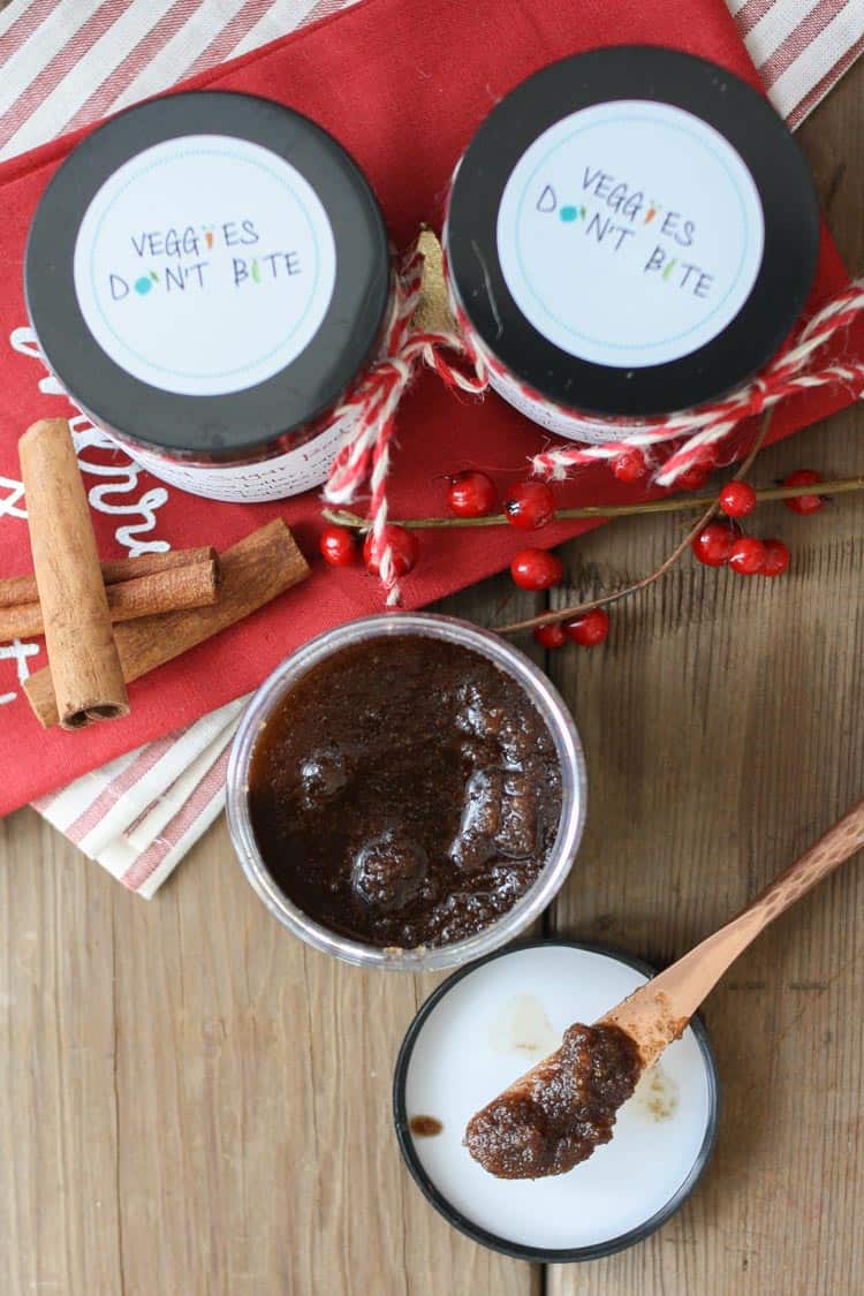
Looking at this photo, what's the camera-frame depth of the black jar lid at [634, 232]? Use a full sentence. The distance from the camera to the black jar lid at [634, 232] is 35.5cm.
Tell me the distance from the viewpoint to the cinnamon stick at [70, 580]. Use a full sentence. The depth at the cinnamon stick at [70, 580] is 38.4cm.
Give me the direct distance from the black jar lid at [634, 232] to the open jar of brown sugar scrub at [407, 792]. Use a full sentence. The vector from the black jar lid at [634, 232] to the open jar of brown sugar scrub at [407, 792] has a length of 12.4cm.
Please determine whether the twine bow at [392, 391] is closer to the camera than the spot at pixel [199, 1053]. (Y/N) Y
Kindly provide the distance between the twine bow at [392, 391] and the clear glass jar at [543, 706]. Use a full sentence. The twine bow at [392, 391] and the clear glass jar at [543, 706] are 7.4cm apart.
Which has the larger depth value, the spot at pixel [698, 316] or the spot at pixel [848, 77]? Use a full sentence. Of the spot at pixel [698, 316] and the spot at pixel [848, 77], the more distant from the viewpoint is the spot at pixel [848, 77].
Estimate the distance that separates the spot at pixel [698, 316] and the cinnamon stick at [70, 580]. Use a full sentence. A straight line from the spot at pixel [698, 316] to the cinnamon stick at [70, 580] would be 14.0cm long.
